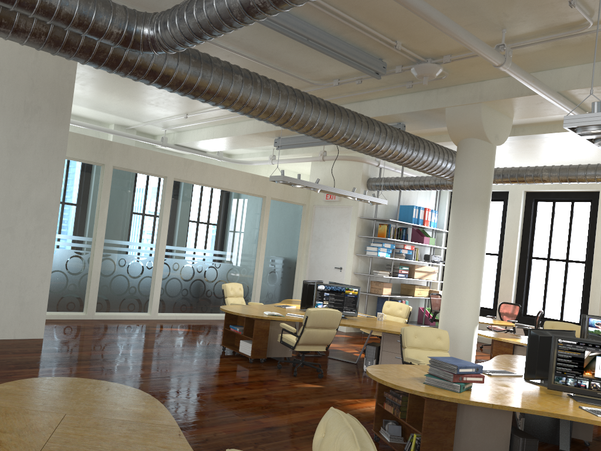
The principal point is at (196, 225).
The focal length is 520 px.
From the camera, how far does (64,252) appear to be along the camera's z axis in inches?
386

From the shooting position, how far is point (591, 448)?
18.8ft

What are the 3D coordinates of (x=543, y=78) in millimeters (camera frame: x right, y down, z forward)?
(4432, -1872, 6654)

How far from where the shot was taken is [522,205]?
43.0ft

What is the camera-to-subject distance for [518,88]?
6880 millimetres

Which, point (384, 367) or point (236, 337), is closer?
point (384, 367)

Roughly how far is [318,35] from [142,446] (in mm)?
5127

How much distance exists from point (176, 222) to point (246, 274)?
7.98 feet

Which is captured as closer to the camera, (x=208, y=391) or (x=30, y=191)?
(x=208, y=391)

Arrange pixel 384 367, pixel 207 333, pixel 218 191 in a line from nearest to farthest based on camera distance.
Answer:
pixel 384 367 → pixel 207 333 → pixel 218 191

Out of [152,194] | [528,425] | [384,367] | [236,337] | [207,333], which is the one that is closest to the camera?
[384,367]

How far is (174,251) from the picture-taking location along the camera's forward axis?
1131 centimetres

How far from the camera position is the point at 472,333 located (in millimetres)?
7449

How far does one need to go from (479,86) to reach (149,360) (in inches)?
238

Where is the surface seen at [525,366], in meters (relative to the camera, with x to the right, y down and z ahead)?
(3.23, 1.38, 5.10)

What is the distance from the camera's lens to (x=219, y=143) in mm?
12514

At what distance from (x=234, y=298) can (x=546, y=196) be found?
858 cm

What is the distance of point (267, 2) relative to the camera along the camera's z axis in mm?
3440

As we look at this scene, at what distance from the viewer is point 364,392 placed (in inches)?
276

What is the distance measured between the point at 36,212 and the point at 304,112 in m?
4.17

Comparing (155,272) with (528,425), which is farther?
(155,272)

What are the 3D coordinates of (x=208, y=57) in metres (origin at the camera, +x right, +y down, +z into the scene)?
(0.13, -1.82, 5.62)

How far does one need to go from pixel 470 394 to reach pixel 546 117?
624 cm
